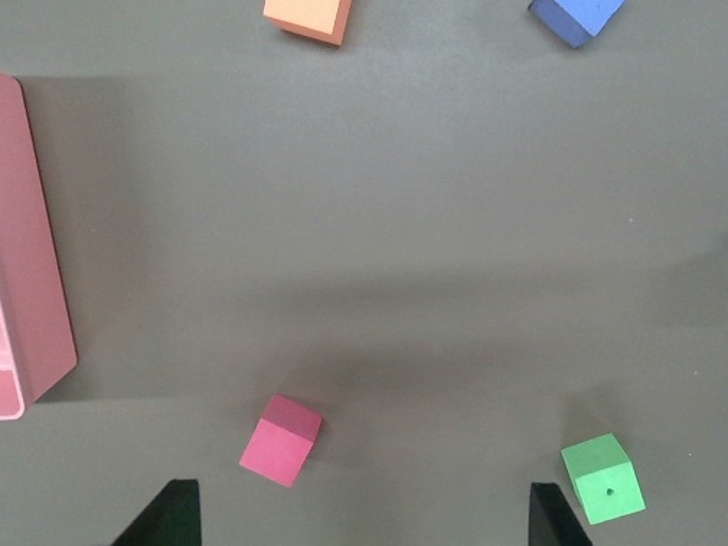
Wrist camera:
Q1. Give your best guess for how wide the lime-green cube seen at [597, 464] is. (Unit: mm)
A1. My estimate is 63mm.

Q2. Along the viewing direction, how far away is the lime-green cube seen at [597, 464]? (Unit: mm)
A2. Around 581mm.

